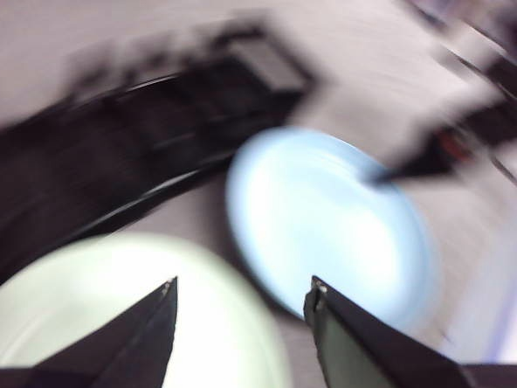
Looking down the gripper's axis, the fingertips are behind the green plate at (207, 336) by 12.2 centimetres.
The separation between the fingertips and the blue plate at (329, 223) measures 27.7 centimetres.
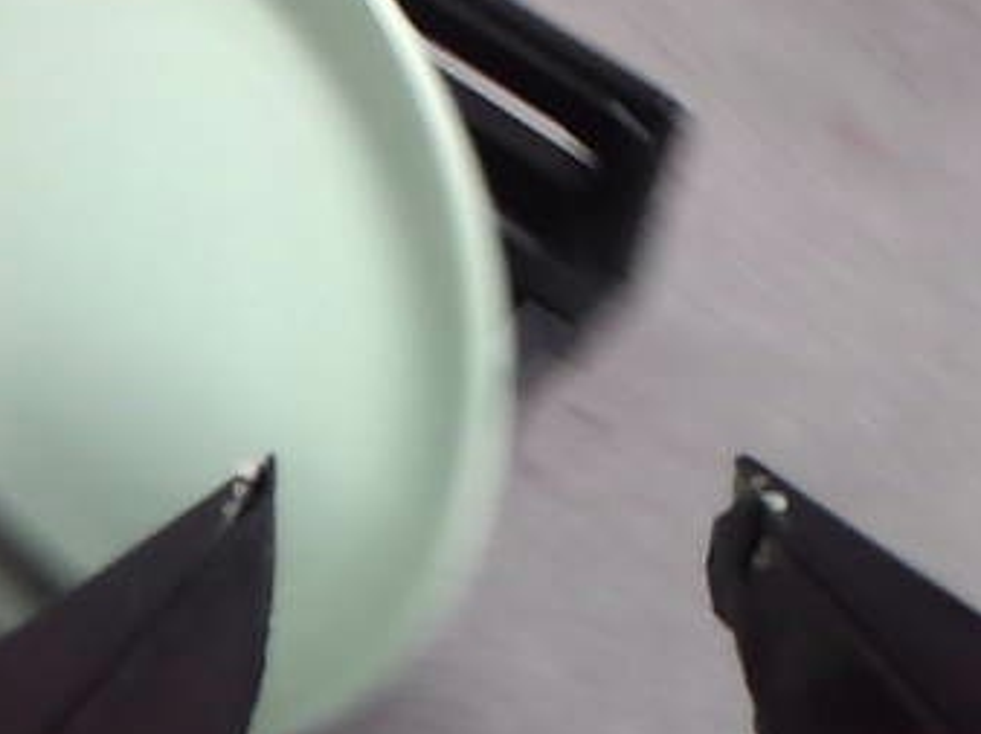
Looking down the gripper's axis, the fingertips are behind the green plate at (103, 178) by 16.8 centimetres.
